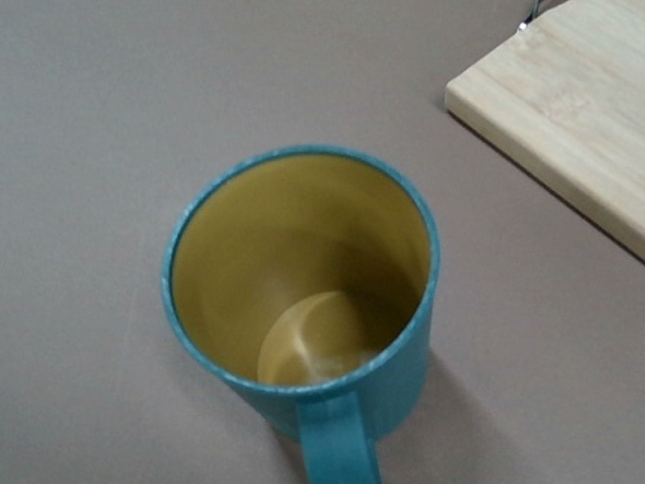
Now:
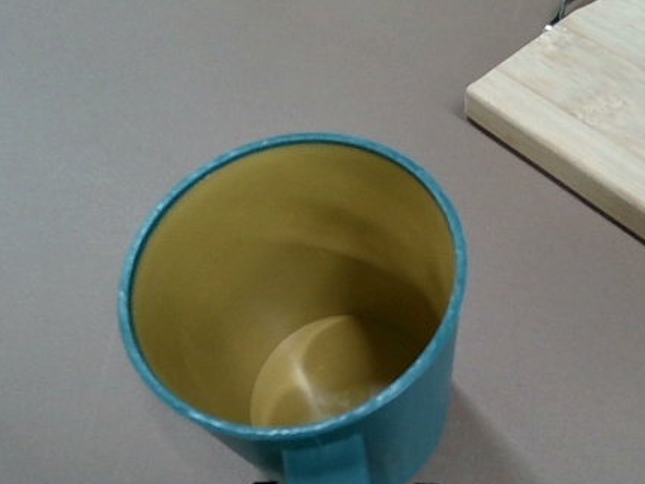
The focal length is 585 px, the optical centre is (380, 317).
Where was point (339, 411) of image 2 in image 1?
[335, 373]
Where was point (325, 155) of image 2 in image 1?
[325, 164]
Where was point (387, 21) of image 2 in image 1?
[374, 14]
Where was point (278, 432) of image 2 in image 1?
[294, 389]
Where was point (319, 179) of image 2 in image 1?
[320, 182]
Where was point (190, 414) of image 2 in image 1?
[223, 375]
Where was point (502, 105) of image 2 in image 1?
[478, 102]
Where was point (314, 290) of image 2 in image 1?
[312, 270]
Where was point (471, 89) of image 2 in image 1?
[450, 85]
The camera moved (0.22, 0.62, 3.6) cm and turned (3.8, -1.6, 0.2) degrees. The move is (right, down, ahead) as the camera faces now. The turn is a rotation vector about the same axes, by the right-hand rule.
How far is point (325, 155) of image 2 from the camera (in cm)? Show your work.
Match in image 1: (325, 164)
Lens distortion: small
Corrected for the turn = (325, 164) rotated by (-3.8, 1.6, -0.2) degrees = (342, 205)
Parallax in y = 205 - 155 = 50 px
Pixels from centre = 205 - 317 = -112 px
Depth = (focal length * move down - pixels from centre * move ahead) / parallax = (585 * 0.62 - (-112) * 3.6) / 50 = (362.7 - (-403.2)) / 50 = 765.9 / 50 = 15.3 cm
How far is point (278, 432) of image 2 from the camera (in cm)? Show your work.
Match in image 1: (294, 389)
Lens distortion: small
Corrected for the turn = (294, 389) rotated by (-3.8, 1.6, -0.2) degrees = (310, 429)
Parallax in x = 310 - 278 = 32 px
Pixels from centre = 310 - 380 = -70 px
Depth = (focal length * move right - pixels from centre * move ahead) / parallax = (585 * 0.22 - (-70) * 3.6) / 32 = (128.7 - (-252)) / 32 = 380.7 / 32 = 11.9 cm
